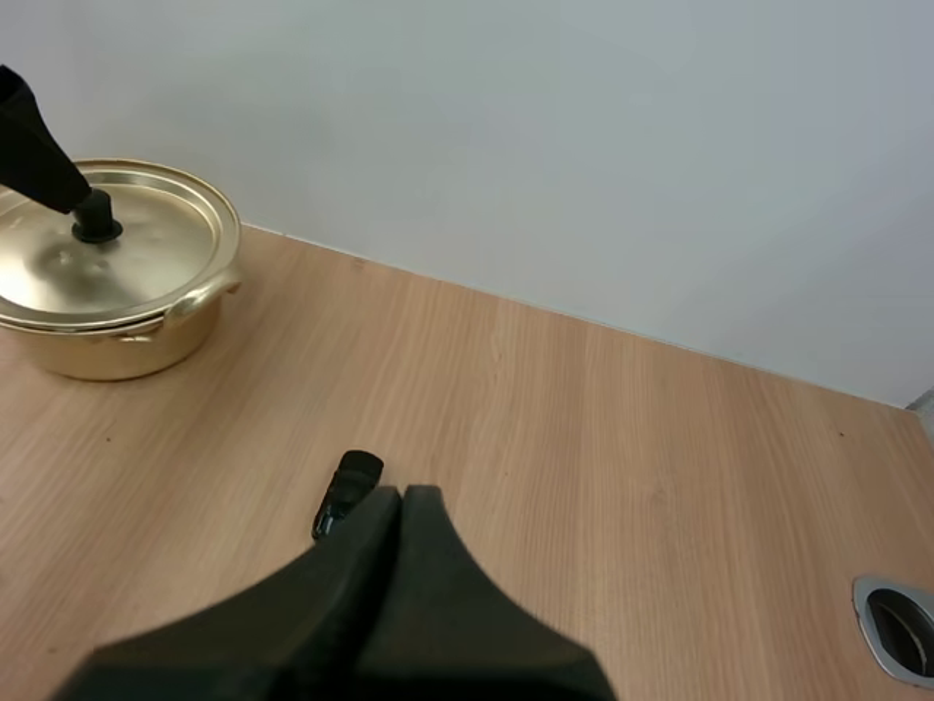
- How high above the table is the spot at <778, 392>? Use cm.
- approx. 0.0 centimetres
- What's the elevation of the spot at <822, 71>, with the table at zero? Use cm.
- approx. 24.2 centimetres
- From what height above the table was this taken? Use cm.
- approx. 33.4 centimetres
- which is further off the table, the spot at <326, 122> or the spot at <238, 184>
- the spot at <326, 122>
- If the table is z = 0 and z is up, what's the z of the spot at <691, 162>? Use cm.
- approx. 16.5 centimetres
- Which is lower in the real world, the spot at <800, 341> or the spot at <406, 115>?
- the spot at <800, 341>
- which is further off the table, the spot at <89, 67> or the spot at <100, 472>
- the spot at <89, 67>
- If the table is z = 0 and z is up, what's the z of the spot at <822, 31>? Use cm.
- approx. 26.1 centimetres
